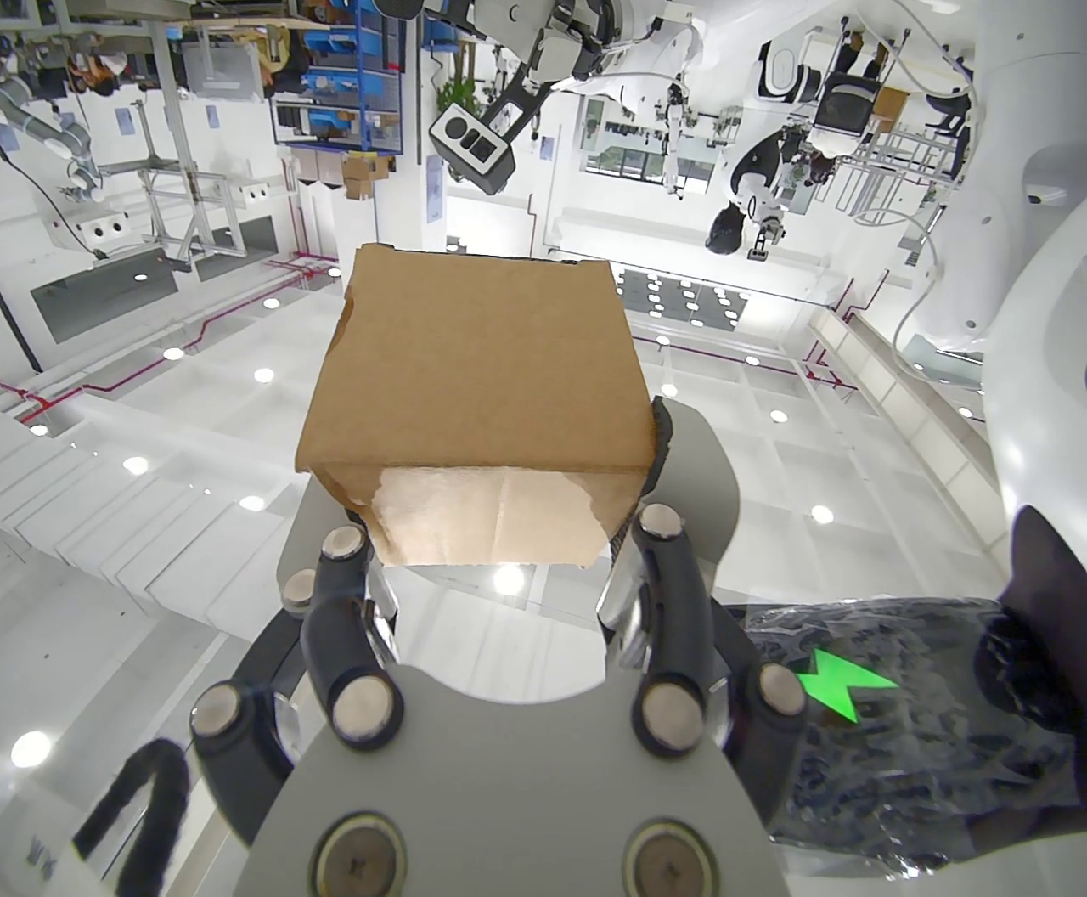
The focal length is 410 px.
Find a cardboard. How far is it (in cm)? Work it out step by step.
Pixel: (481, 415)
Edge pixels: (312, 399), (653, 425)
Apparent size = sqrt((653 - 312)^2 + (425 - 399)^2) = 342 px
Real size ≈ 8.0 cm
Distance from the camera = focal length * real size / apparent size = 410 * 8.0 / 342 = 9.6 cm
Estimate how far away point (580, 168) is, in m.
6.32
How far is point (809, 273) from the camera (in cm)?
606.5
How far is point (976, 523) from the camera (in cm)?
388.6
